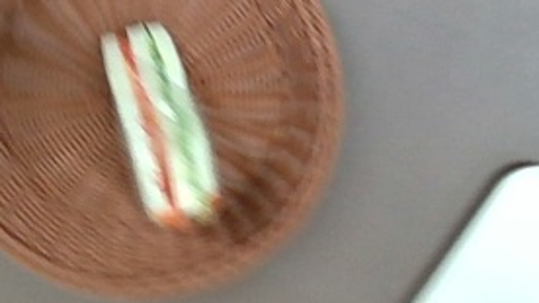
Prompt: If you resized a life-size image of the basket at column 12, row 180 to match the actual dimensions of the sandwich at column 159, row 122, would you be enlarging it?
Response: no

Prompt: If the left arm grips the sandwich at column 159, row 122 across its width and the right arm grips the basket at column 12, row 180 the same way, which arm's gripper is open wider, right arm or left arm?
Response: right arm

